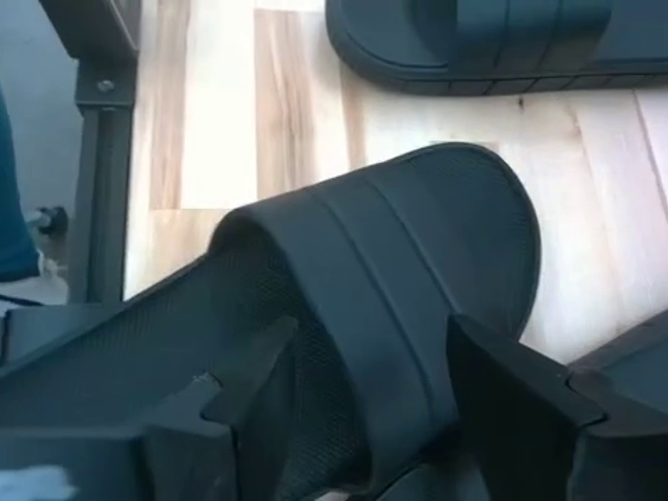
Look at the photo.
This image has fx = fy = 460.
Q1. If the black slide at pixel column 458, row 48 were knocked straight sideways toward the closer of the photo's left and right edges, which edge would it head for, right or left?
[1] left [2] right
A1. 2

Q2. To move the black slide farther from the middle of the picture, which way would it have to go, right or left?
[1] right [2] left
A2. 1

